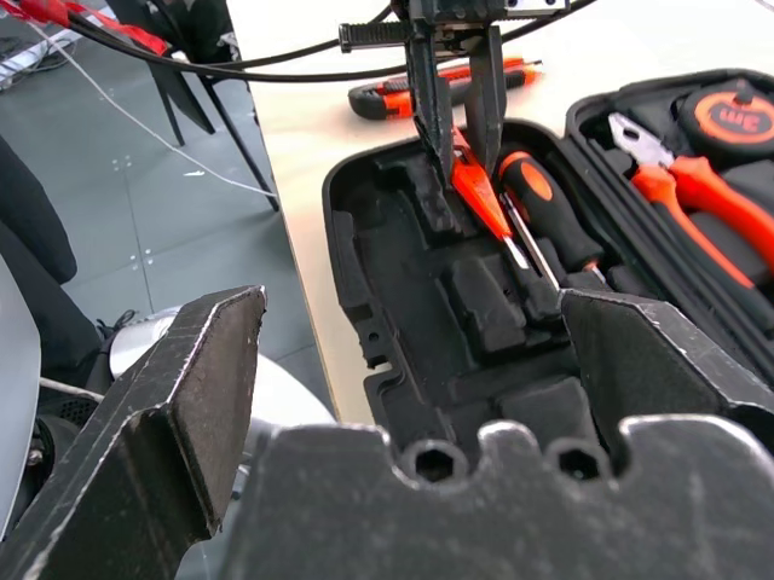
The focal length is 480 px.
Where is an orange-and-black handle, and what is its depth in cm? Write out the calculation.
Pixel: (544, 206)
Endpoints: (530, 225), (568, 199)
Span in the image = sqrt((568 - 530)^2 + (225 - 199)^2) = 46 px
Actual span: about 2.3 cm
Distance = focal length * actual span / span in the image = 480 * 2.3 / 46 = 24.0 cm
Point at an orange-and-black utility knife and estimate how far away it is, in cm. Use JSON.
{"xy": [377, 102], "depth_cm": 33.6}
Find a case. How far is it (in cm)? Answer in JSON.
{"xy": [468, 355], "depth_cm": 22.0}
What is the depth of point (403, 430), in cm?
18.6
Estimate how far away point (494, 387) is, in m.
0.21
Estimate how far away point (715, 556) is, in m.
0.04
